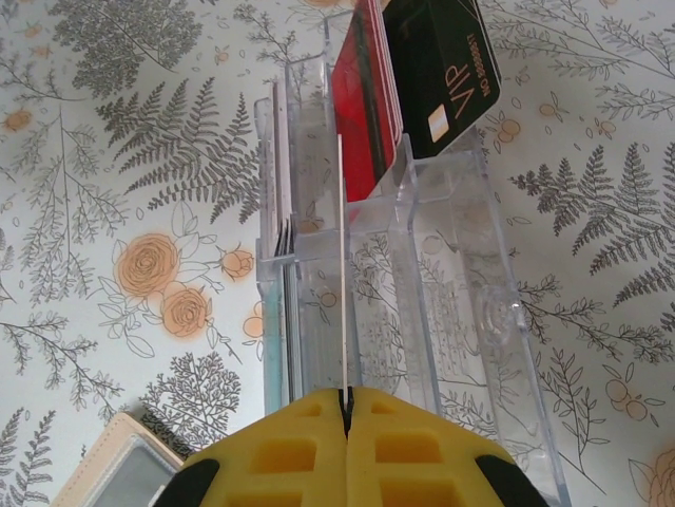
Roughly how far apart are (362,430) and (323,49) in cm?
27.2

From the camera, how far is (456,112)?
0.445 feet

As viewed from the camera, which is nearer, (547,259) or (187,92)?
(547,259)

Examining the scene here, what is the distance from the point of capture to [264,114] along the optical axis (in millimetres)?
271

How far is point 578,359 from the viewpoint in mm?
192

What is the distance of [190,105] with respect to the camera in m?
0.28

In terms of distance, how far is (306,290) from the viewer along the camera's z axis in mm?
221

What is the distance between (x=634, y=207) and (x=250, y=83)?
245 millimetres

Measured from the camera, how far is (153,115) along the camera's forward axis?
0.29 meters

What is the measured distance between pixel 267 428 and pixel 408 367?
0.459 feet

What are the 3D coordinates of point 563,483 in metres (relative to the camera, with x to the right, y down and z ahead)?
(0.097, 0.099, 0.176)

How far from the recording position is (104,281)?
24.5cm

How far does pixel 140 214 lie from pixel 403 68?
0.18 meters

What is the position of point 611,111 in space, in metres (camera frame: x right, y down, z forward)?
(0.156, -0.082, 0.235)

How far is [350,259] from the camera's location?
22.6cm

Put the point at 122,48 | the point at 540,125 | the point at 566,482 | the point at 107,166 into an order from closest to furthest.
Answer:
the point at 566,482 → the point at 540,125 → the point at 107,166 → the point at 122,48

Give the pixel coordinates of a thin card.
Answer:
(343, 265)

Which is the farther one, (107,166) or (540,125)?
(107,166)
